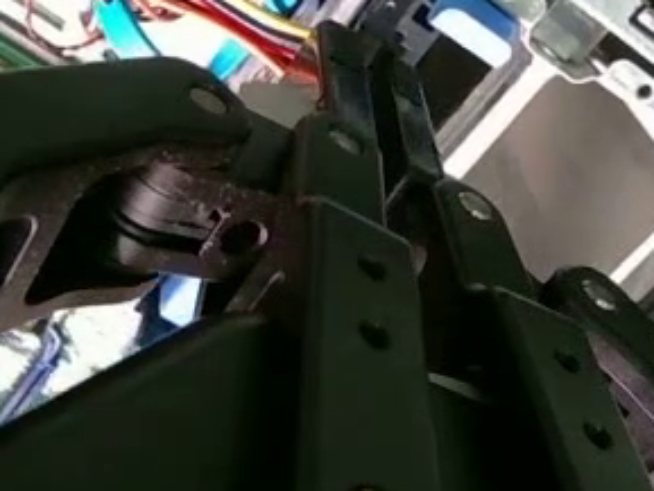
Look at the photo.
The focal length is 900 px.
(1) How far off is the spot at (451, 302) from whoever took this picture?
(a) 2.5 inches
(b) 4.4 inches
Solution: b
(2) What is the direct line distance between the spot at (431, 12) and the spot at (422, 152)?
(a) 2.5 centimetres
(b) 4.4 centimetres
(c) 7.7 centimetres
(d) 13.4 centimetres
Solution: b
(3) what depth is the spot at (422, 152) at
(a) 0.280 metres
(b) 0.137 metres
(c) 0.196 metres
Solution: b
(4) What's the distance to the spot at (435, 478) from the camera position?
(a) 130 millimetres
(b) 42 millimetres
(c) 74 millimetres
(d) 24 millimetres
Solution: c
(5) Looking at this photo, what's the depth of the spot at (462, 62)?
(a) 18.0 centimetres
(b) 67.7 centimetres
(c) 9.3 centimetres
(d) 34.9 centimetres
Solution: a
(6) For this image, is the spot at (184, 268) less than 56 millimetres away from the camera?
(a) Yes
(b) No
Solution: b
